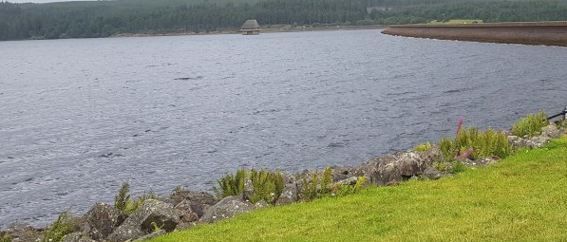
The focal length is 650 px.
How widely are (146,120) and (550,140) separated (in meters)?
32.4

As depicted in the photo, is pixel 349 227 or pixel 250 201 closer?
pixel 349 227

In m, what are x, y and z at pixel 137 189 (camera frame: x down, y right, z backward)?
(2.45, -5.22, -24.36)

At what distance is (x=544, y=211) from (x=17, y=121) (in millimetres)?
42836

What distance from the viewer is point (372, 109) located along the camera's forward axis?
41.6m

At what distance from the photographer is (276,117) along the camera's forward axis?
41.8 m

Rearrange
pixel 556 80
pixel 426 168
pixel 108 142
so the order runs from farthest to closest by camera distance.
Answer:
pixel 556 80 → pixel 108 142 → pixel 426 168

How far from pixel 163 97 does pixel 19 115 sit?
12389mm

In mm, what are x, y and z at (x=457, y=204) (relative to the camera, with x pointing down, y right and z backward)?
(1416, 2931, -10847)

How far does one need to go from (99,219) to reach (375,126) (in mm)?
23382

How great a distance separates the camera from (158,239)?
35.4 ft

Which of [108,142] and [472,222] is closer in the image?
[472,222]

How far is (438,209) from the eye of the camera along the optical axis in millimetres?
10699

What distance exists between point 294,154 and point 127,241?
17891mm

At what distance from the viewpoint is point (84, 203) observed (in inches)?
910

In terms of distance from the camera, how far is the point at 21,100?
61318 millimetres

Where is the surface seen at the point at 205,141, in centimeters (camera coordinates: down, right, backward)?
(105, -394, -3407)

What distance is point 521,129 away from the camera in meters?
18.7

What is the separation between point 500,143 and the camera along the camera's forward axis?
585 inches

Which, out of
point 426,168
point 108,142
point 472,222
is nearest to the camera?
point 472,222

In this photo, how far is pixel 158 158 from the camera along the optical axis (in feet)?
98.4

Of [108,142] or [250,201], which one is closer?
[250,201]

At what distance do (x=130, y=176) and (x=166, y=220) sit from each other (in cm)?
1523
